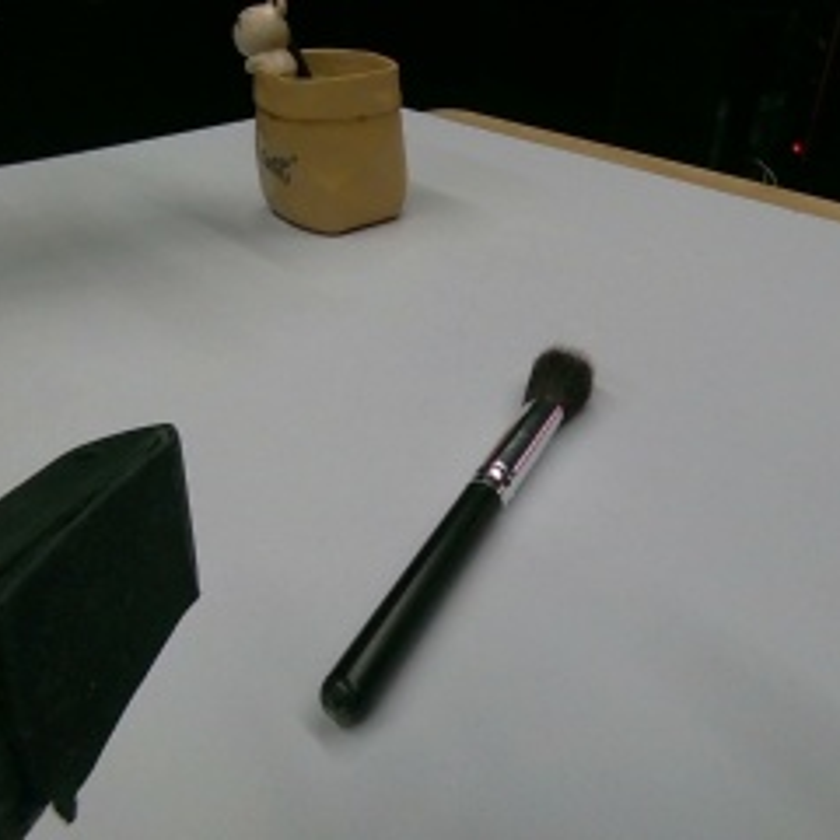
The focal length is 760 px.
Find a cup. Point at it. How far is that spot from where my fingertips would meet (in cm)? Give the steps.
Where the fingertips would meet: pixel (552, 464), depth ~ 11.2 cm
Cup: pixel (330, 141), depth ~ 36.9 cm
Forward = object depth - fingertip depth = 36.9 - 11.2 = 25.7 cm
Right of the fingertips ~ -8.7 cm
Down from the fingertips ~ -14.2 cm
Total distance = sqrt(forward**2 + right**2 + down**2) = sqrt(25.7**2 + (-8.7)**2 + (-14.2)**2) = 30.6 cm
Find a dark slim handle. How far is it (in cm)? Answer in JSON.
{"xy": [376, 652], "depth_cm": 16.3}
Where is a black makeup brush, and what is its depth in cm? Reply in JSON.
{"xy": [558, 393], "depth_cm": 24.3}
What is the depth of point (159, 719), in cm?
16.1
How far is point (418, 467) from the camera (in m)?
0.233
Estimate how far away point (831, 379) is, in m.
0.278
